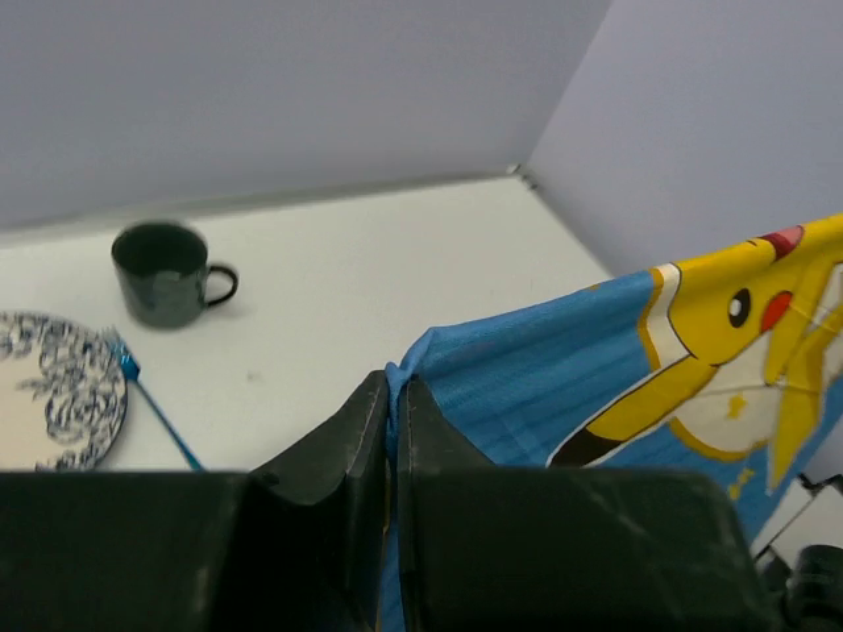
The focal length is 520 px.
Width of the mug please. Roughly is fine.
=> 96 mm
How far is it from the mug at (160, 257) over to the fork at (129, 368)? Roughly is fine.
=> 121 mm
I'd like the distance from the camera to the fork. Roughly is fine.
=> 524 mm
